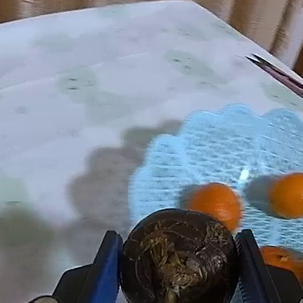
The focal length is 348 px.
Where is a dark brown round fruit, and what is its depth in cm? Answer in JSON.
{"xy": [177, 270], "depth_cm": 9.5}
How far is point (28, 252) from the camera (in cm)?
21.6
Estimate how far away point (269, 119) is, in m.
0.284
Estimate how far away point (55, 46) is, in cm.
39.1
